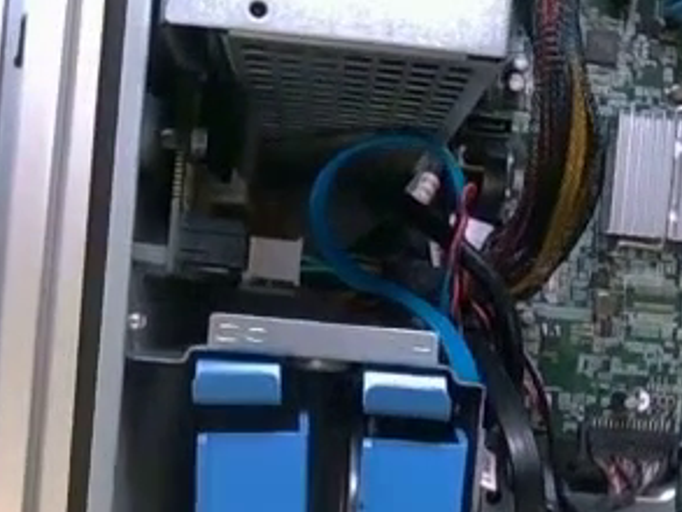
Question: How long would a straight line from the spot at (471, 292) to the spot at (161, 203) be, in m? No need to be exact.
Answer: 0.09 metres

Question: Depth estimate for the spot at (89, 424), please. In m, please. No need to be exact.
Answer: 0.16 metres

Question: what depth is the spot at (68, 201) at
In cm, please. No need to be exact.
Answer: 33 centimetres

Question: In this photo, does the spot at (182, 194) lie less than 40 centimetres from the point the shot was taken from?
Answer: yes

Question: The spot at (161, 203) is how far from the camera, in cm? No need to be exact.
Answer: 19 centimetres

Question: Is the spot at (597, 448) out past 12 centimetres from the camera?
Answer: yes

